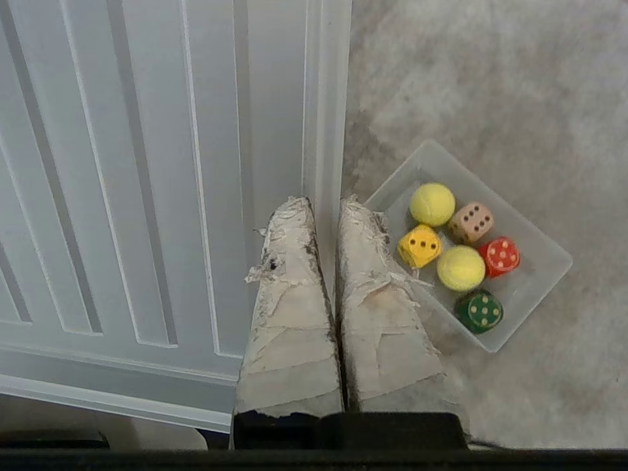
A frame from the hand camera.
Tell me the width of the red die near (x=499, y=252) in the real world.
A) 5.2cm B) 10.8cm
A
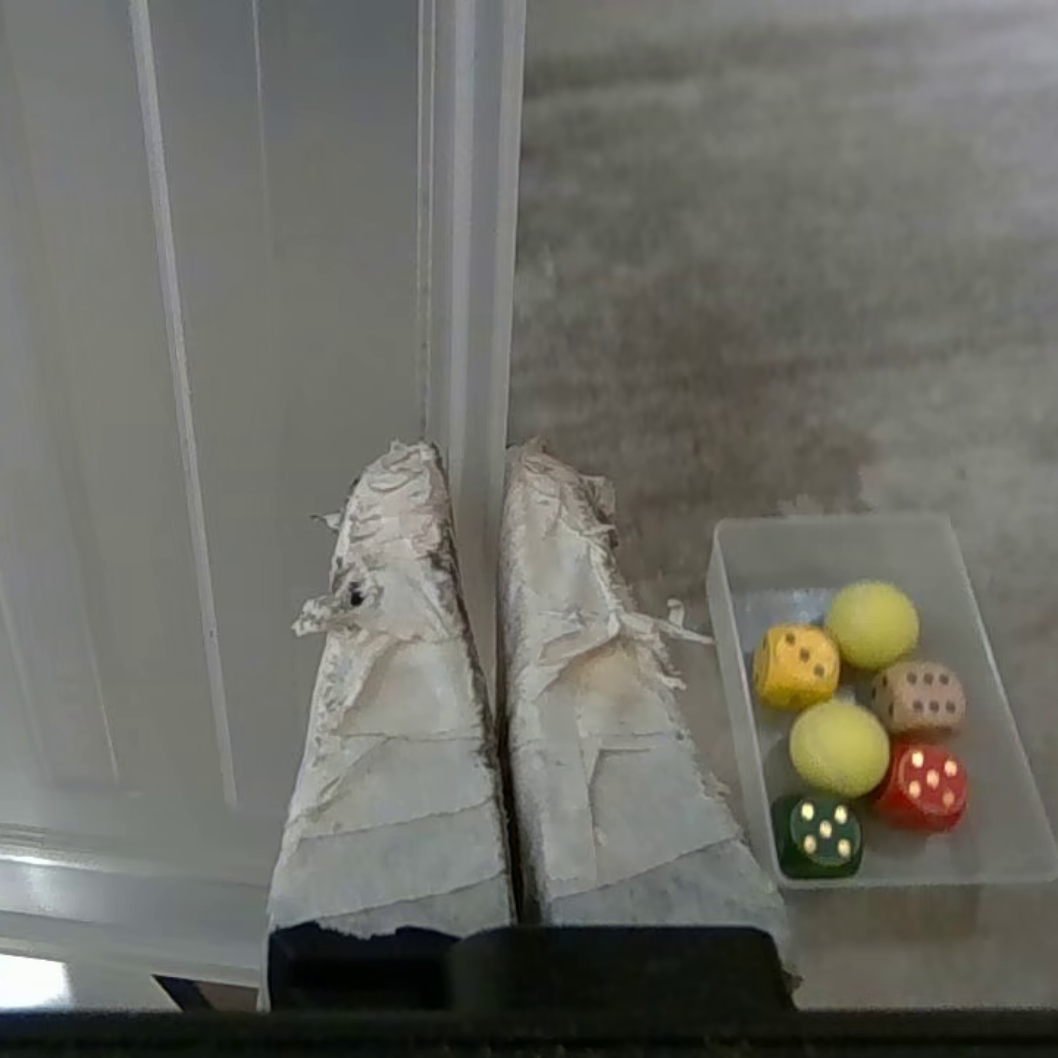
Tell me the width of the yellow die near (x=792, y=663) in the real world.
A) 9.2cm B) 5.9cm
B
